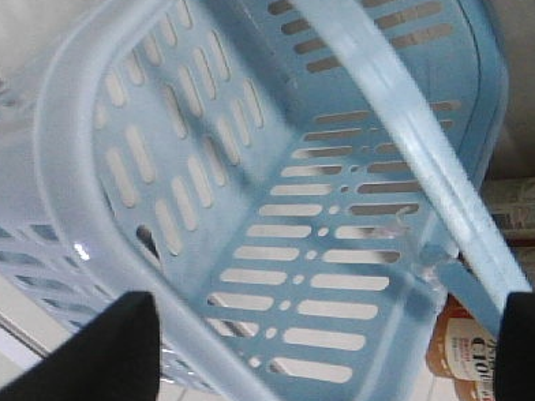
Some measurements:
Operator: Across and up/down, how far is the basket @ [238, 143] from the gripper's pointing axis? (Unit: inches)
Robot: 2.4 to the left, 3.1 down
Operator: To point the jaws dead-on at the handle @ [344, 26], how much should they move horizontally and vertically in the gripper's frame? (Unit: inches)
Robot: 0.2 to the right, 1.6 up
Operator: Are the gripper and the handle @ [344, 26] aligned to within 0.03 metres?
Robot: No.
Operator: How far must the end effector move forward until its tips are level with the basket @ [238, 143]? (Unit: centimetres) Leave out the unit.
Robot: 33.2
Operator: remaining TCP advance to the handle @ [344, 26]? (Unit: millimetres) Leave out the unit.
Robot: 84
